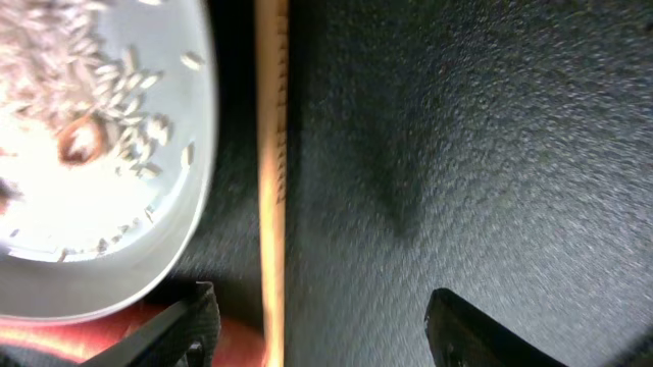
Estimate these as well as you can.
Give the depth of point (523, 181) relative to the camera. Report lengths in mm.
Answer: 94 millimetres
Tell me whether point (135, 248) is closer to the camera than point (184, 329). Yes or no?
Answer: no
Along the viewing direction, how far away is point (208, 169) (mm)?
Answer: 102 millimetres
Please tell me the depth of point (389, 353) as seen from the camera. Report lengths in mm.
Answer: 131 millimetres
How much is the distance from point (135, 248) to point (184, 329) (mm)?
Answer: 62 millimetres
